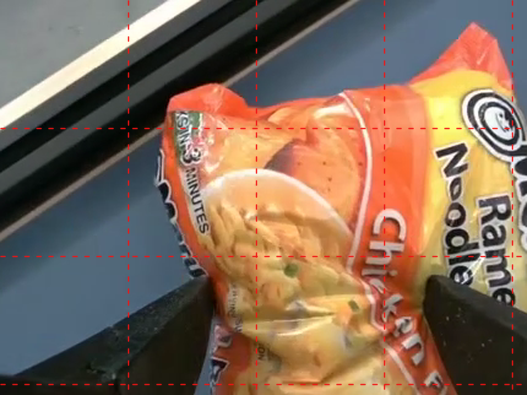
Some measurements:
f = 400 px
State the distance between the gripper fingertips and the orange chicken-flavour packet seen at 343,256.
The fingertips are 16mm from the orange chicken-flavour packet seen at 343,256.

